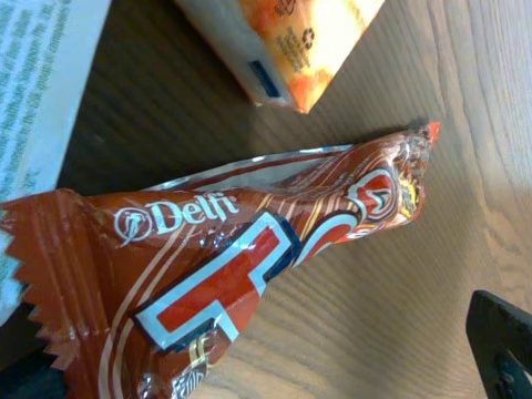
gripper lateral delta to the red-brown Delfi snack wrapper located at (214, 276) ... 0.014 meters left.
